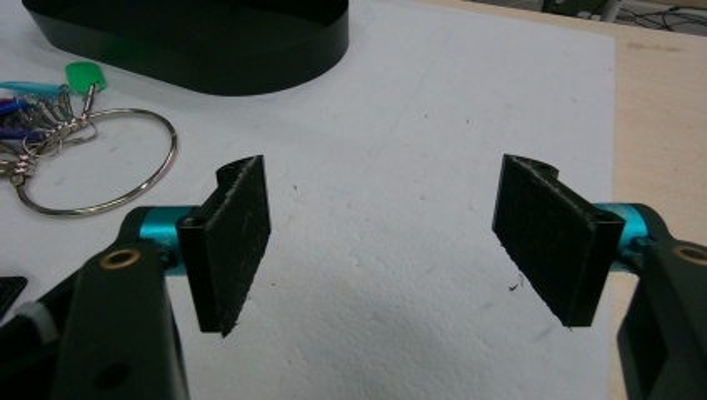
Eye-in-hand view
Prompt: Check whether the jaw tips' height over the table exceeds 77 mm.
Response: No

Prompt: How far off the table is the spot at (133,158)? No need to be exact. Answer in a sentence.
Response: It's 0 mm up.

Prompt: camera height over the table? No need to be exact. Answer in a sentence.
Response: It's 136 mm up.

